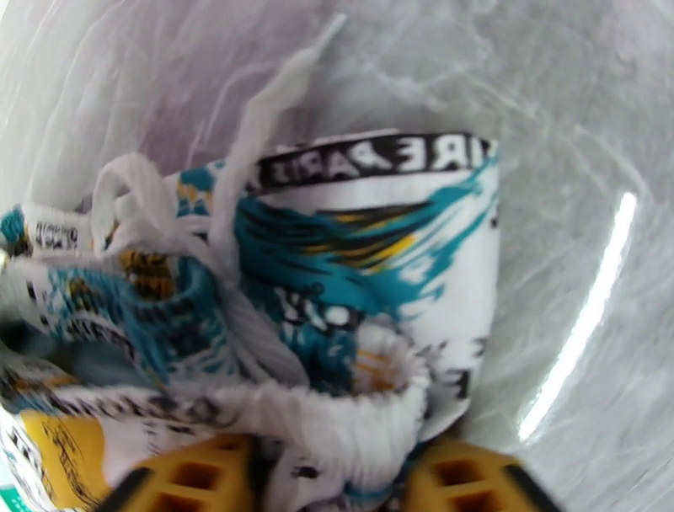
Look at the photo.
Prompt: Are the camera and the printed cloth @ (x=353, y=269) less than 0.1 m apart? Write 1 for yes and 0 for no.
Response: 1

Prompt: Find which of the surface at (x=173, y=157) and the surface at (x=549, y=240) lies farther from the camera.
Response: surface at (x=173, y=157)

Prompt: How far is the surface at (x=317, y=480) from me, looking through this camera, in m?
Response: 0.069

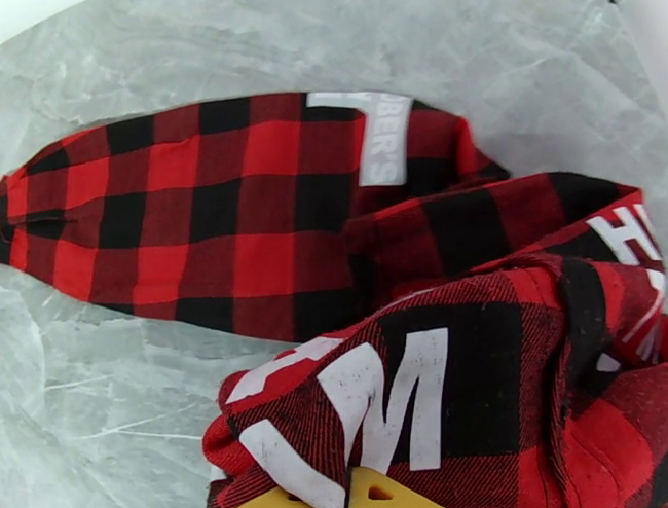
Prompt: Are the camera and the table @ (x=120, y=399) less than 0.34 m apart? Write 1 for yes and 0 for no.
Response: 1

Prompt: How far is the plaid garment @ (x=223, y=213) from me, looking through this camera, in m?
Response: 0.265

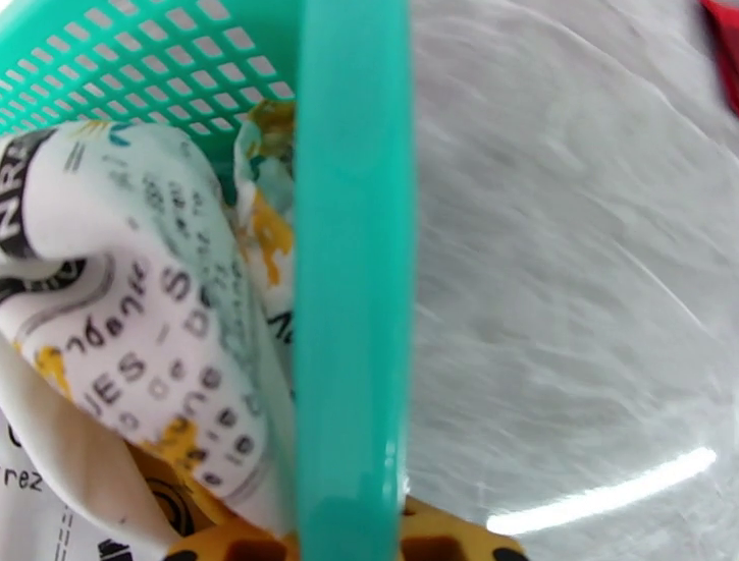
Prompt: Are the camera and the white print garment @ (x=103, y=297) less than 0.028 m apart? Write 1 for yes and 0 for no.
Response: 0

Prompt: How far is the teal basket @ (x=351, y=226) from me, looking through this camera, in m?
Response: 0.051

